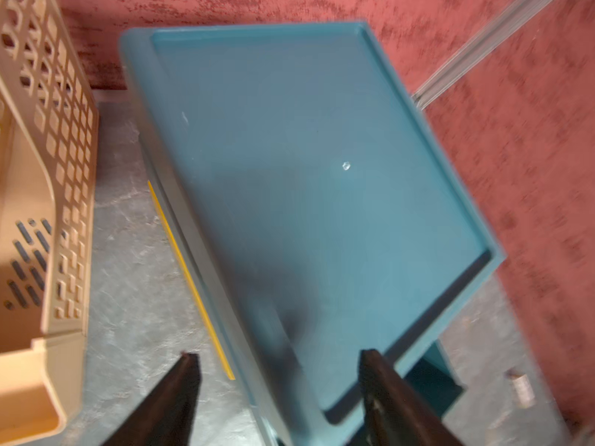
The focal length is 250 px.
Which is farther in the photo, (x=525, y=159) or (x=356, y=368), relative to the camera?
(x=525, y=159)

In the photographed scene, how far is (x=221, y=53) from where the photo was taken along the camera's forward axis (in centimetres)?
14.2

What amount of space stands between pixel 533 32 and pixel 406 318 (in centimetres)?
63.9

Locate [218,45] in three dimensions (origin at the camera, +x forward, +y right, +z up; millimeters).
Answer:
(143, -47, 97)

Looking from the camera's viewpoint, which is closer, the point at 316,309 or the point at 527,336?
the point at 316,309

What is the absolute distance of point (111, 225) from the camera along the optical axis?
11.05 inches

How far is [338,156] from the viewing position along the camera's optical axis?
0.519ft

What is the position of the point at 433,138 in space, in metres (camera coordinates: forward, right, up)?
(0.201, 0.104, 0.061)

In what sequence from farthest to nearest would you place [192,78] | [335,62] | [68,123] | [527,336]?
[527,336]
[68,123]
[335,62]
[192,78]

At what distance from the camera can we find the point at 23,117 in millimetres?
149

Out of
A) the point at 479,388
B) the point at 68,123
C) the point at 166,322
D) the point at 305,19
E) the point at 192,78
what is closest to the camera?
the point at 192,78

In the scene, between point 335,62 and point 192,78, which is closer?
point 192,78

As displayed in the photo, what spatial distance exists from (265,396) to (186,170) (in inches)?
4.22

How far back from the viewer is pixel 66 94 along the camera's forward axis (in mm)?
213

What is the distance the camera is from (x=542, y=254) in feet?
1.79

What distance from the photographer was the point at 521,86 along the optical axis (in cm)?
52.3

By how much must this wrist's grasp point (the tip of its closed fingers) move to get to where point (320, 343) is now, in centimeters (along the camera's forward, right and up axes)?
(2.2, 1.7, -0.3)

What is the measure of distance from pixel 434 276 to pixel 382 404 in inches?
4.14

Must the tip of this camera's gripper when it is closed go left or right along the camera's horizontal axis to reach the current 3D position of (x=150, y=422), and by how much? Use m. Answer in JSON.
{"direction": "left", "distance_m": 0.030}

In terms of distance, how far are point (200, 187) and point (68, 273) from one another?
0.20 meters

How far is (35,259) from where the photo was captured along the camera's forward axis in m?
0.24

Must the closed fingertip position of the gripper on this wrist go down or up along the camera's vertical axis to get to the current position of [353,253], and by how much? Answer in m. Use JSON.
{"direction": "up", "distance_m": 0.034}

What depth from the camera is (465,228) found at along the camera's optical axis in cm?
19.0

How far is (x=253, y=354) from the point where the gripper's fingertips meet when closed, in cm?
1.9

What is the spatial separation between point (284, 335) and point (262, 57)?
151 mm

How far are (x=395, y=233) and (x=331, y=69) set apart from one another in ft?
0.38

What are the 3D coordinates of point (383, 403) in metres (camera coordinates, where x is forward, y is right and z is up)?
(0.079, 0.026, -0.051)
